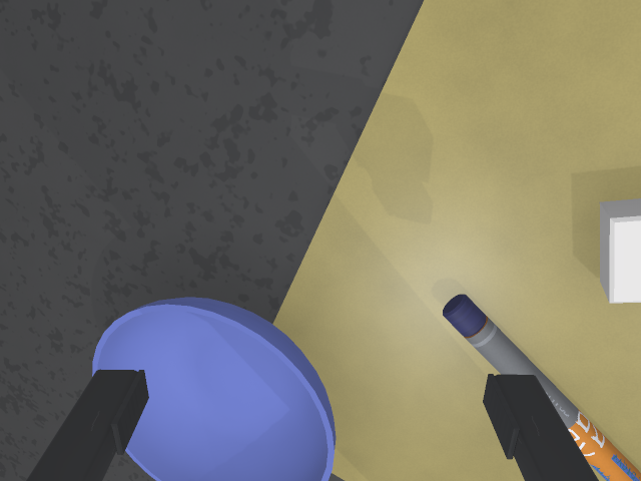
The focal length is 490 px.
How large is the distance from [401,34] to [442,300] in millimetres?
111

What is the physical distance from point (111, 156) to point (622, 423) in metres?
0.266

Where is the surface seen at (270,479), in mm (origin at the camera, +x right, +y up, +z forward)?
(-27, -129, 264)

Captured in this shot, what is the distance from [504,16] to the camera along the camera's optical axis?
16.6 centimetres

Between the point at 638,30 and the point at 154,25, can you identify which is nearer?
the point at 638,30

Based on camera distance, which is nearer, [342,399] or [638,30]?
[638,30]

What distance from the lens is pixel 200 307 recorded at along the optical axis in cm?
21.0

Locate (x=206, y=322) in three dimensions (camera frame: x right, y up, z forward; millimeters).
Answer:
(-60, -43, 256)

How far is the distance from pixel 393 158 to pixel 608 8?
0.281ft

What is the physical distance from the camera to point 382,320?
0.750ft

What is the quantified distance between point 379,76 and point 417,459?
193 millimetres

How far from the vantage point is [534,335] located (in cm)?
20.9

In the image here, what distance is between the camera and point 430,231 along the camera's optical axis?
0.671ft

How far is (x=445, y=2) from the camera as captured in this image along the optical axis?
170 mm

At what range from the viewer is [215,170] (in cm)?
22.6

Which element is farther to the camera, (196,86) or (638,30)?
(196,86)

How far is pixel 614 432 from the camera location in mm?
215
